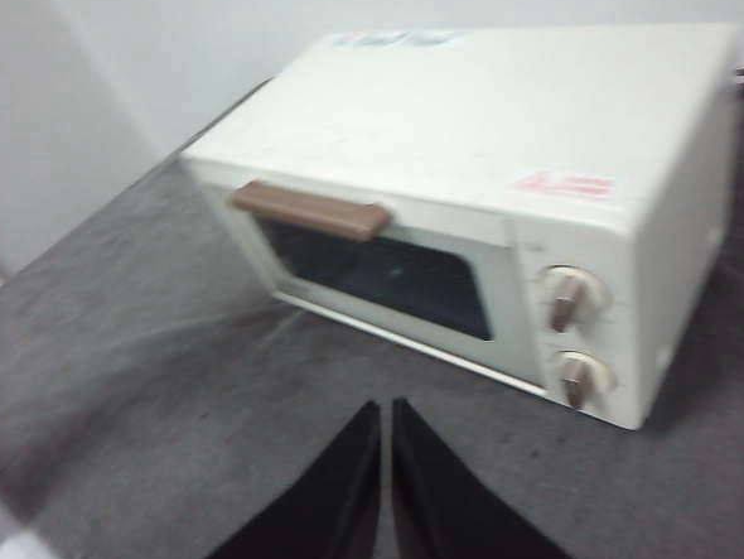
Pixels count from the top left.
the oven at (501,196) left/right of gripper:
Right.
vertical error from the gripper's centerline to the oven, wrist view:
0.005 metres up.
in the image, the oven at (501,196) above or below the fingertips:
Above.
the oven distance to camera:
0.306 metres.
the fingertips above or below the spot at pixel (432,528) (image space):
Above.
